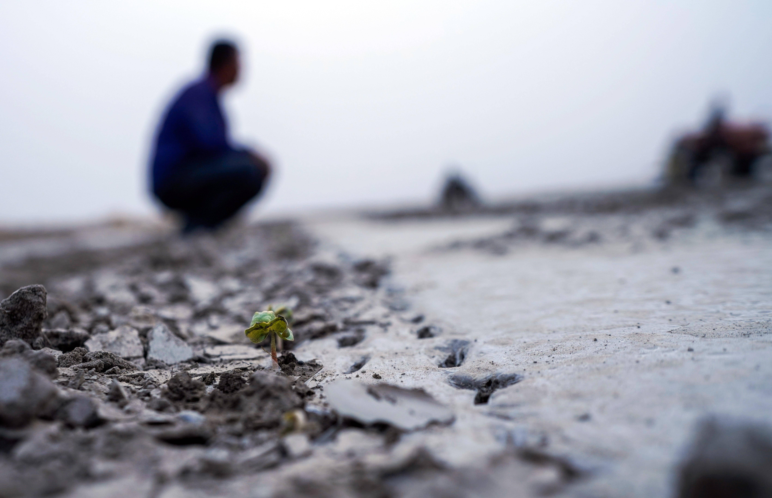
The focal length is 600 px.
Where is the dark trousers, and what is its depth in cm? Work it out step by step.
Position in the image: (213, 188)
Edges: (168, 206), (267, 166)
Size in pixels = √((267 − 168)² + (206 − 166)²) = 107 px
Real size ≈ 59.4 cm
Distance from the camera = focal length × real size ÷ size in pixels = 600 × 59.4 ÷ 107 = 333.1 cm
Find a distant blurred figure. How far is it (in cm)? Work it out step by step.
Position in the image: (205, 151)
Edges: (202, 228), (216, 42)
Size in pixels = √((216 − 202)² + (228 − 42)²) = 187 px
Real size ≈ 101.0 cm
Distance from the camera = focal length × real size ÷ size in pixels = 600 × 101.0 ÷ 187 = 324.1 cm
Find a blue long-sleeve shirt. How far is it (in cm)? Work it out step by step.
Position in the image: (189, 131)
Edges: (153, 191), (214, 86)
Size in pixels = √((214 − 153)² + (191 − 86)²) = 121 px
Real size ≈ 64.0 cm
Distance from the camera = focal length × real size ÷ size in pixels = 600 × 64.0 ÷ 121 = 317.4 cm
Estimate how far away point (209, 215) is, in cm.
346.9
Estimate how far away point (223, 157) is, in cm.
326.5
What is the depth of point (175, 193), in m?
3.267
